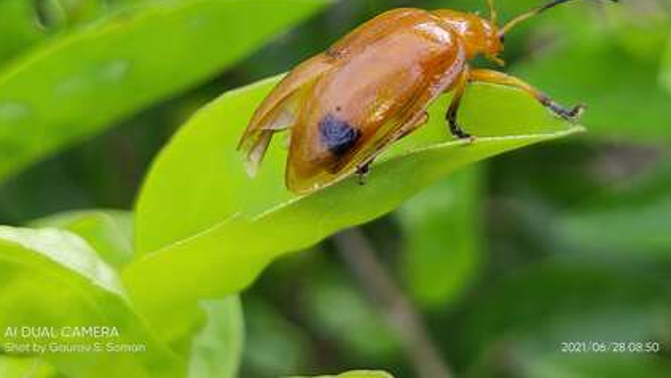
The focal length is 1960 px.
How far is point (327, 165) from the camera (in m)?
0.09
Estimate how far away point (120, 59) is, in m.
0.09
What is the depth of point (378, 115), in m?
0.09
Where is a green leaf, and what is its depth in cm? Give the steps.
Position in the image: (268, 217)
Edge pixels: (137, 243), (577, 128)
Span in the image = √((577 - 137)² + (243 - 128)²) = 455 px
Actual span ≈ 1.9 cm
Distance = focal length × actual span / span in the image = 1960 × 1.9 / 455 = 8.2 cm
